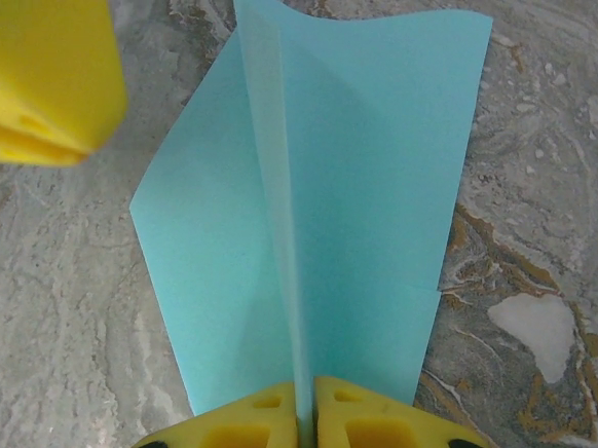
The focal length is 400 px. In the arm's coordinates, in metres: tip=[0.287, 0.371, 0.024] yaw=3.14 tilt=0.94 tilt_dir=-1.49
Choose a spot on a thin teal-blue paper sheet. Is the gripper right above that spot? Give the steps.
Thin teal-blue paper sheet: pixel (293, 206)
Spot straight below the gripper: (311, 401)
Offset right in the picture ≈ -0.003 m
Offset up in the picture ≈ 0.055 m
Picture right, in the arm's axes = (cos(yaw), sin(yaw)) = (cos(3.14), sin(3.14)) = (-1.000, 0.002)
Picture up, in the arm's axes = (-sin(yaw), cos(yaw)) = (-0.002, -1.000)
Move = offset right · picture right + offset up · picture up = -0.003 · (-1.000, 0.002) + 0.055 · (-0.002, -1.000) = (0.003, -0.055) m
New position = tip + move = (0.287, 0.371) + (0.003, -0.055) = (0.290, 0.316) m
Length of the move = √(0.003² + (-0.055)²) = 0.055 m
Lined up (within 0.02 m)? 0.055 ≥ 0.02, so no
